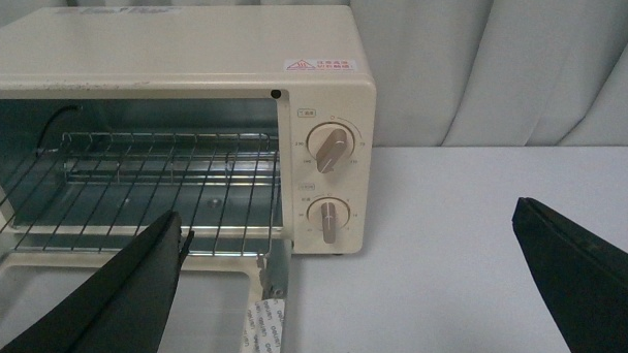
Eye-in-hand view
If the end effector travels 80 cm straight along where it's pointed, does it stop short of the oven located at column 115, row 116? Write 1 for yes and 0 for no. 0
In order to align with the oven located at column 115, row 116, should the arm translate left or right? Left
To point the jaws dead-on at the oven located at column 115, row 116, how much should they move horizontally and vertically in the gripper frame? Left: 22.7 cm, down: 17.0 cm
